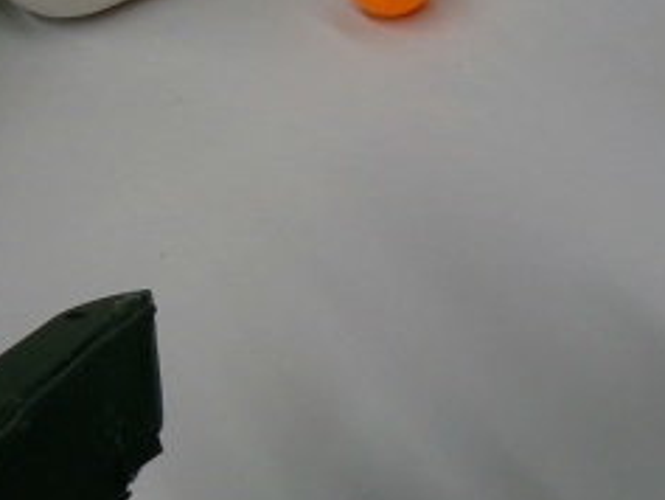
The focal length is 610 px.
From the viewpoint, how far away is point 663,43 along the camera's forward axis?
0.217 metres

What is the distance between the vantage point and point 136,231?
0.201 meters

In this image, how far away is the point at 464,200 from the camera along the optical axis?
0.613 ft

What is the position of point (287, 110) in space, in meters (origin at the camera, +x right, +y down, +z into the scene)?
(-0.016, -0.050, 0.226)

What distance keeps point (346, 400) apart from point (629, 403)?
69 mm

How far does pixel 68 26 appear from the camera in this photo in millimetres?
281

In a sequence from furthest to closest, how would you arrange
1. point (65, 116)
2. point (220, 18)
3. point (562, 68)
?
point (220, 18) > point (65, 116) > point (562, 68)

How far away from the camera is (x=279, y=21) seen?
0.861 ft

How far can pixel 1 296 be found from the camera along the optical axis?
193mm

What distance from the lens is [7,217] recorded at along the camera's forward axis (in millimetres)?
213

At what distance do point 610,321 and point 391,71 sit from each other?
126mm

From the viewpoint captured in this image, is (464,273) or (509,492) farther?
(464,273)

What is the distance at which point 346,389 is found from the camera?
0.155 m

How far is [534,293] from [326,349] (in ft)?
0.192

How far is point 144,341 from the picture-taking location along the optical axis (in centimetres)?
7.2

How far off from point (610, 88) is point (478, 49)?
0.172 feet

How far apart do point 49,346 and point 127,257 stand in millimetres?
136

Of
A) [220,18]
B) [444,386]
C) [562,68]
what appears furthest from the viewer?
[220,18]

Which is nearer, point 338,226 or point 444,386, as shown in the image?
point 444,386

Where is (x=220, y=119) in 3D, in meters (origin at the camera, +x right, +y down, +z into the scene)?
(-0.040, -0.047, 0.229)

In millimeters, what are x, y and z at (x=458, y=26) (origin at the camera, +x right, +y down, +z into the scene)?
(51, -90, 243)

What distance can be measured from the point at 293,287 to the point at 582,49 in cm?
14.4
